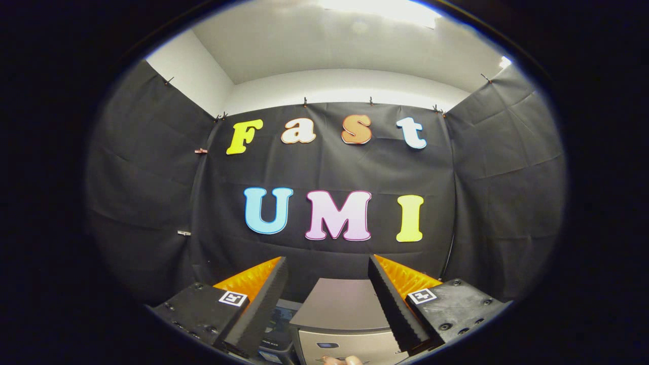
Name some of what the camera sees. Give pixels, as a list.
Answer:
- washing machine [340, 316]
- dark box [278, 330]

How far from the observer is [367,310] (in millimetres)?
272

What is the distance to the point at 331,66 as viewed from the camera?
191.5 centimetres

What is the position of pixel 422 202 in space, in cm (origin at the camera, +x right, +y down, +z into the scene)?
(52.5, 8.1, 83.4)

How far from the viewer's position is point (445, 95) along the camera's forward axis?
1.730 meters

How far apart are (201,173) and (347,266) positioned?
126.4 cm

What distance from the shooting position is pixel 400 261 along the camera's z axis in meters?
0.762

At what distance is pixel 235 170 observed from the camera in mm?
1005

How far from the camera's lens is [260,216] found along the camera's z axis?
898mm

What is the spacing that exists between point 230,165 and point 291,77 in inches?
79.06

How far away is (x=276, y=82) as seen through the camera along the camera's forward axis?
191.8cm

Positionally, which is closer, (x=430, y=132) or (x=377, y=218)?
(x=377, y=218)

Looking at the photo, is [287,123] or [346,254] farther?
[287,123]

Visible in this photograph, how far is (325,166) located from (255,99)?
1.862 meters

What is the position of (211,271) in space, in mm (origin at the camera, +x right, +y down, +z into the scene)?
(-829, 657, 797)

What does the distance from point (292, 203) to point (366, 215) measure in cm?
41.2

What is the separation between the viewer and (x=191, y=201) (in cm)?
92.8

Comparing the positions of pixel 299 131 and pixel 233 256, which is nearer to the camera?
pixel 233 256
